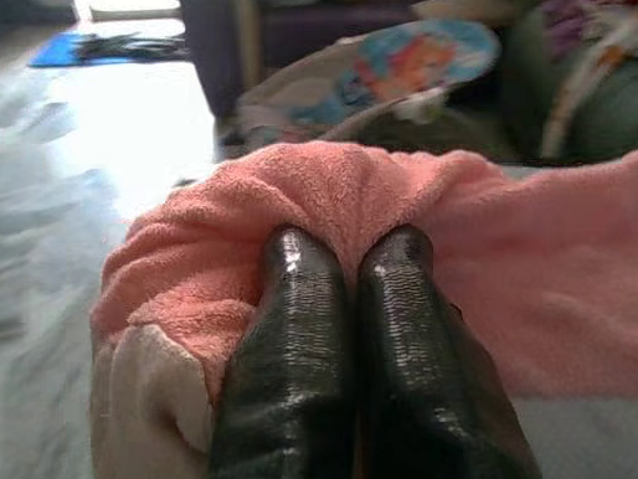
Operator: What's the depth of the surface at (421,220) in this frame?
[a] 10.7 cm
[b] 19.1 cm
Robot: a
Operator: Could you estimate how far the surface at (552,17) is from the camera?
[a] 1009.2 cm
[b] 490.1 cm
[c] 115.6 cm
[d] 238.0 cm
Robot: c
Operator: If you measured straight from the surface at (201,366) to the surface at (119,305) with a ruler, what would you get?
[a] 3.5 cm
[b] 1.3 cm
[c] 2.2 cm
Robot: a
